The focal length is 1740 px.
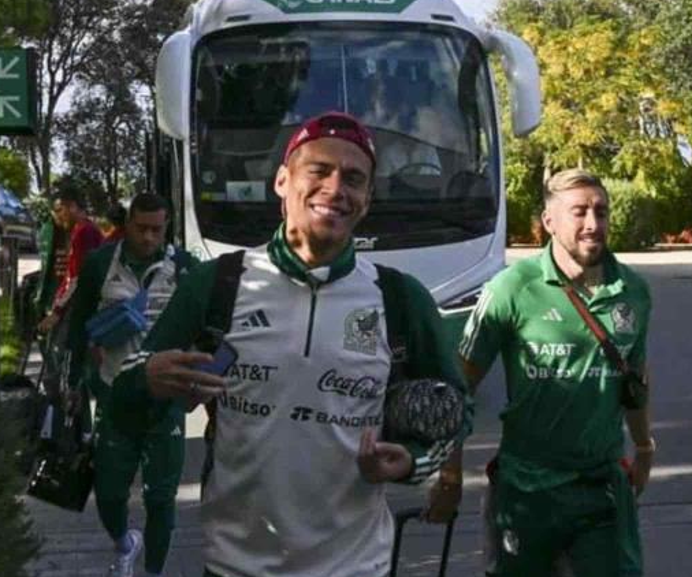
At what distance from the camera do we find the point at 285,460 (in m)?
3.78

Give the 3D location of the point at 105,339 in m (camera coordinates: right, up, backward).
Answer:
(-0.98, -0.21, -7.10)

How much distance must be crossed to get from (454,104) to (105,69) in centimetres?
4801

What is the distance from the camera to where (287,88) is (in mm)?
14225

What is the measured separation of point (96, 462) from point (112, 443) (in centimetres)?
18

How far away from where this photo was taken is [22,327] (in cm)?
1917

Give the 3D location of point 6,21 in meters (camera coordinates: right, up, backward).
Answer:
(-9.21, 7.25, -47.31)

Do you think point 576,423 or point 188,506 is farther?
point 188,506

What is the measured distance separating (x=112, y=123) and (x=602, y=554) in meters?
61.0

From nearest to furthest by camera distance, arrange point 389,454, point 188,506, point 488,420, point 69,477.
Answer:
point 389,454, point 69,477, point 188,506, point 488,420

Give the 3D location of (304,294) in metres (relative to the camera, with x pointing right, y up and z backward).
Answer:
(-0.09, -0.01, -3.84)

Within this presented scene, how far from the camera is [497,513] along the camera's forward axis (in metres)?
5.56

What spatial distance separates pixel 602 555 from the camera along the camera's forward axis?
210 inches

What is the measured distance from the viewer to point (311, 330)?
12.5 feet

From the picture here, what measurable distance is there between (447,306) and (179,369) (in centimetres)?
1034

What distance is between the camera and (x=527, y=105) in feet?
48.5

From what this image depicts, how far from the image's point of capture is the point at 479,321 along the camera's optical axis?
5.57 m

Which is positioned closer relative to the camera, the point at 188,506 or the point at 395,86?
the point at 188,506

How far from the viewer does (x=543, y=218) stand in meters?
5.80

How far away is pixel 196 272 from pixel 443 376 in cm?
60

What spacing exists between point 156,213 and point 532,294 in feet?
8.14

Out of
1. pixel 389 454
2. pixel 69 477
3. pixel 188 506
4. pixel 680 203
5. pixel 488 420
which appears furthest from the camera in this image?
pixel 680 203

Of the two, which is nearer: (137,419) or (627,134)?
(137,419)
